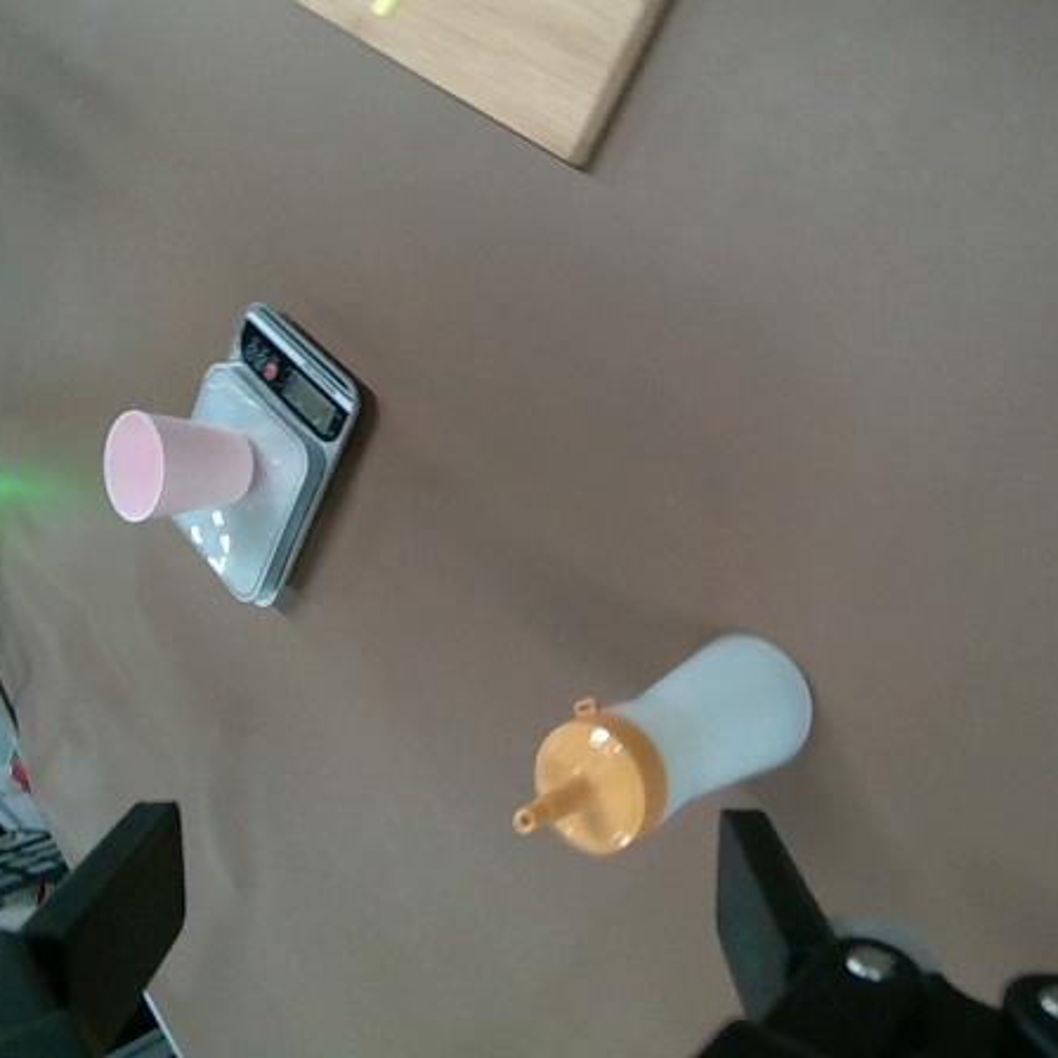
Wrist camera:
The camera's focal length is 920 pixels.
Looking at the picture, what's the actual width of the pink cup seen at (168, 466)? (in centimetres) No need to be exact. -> 6 centimetres
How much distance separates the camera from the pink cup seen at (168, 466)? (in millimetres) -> 613 millimetres
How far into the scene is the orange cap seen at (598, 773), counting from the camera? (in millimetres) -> 362 millimetres
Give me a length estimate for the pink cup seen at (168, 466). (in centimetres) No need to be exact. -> 10 centimetres
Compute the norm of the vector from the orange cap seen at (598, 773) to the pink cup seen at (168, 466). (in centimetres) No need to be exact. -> 39 centimetres
